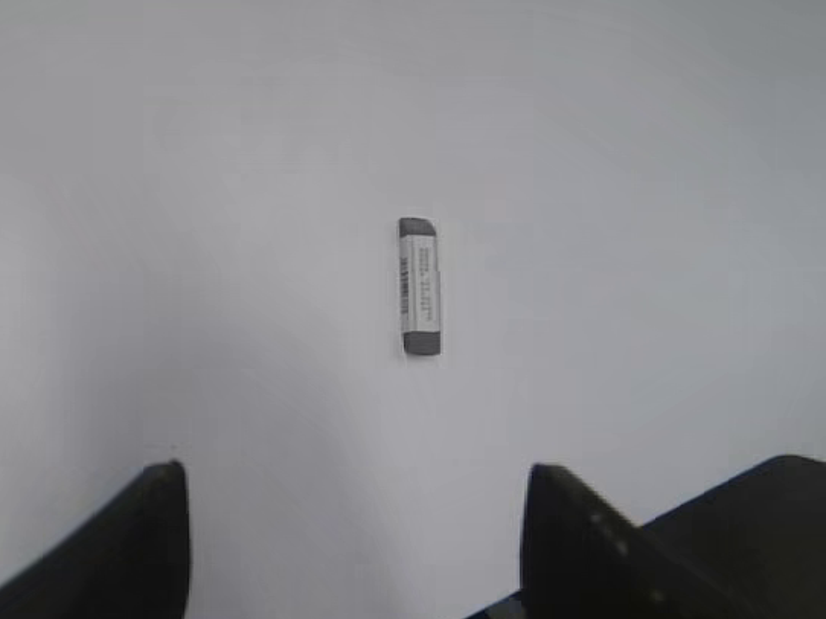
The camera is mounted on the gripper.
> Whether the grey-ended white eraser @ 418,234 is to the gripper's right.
Yep
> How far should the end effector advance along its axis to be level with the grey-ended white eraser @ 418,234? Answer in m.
~0.230 m
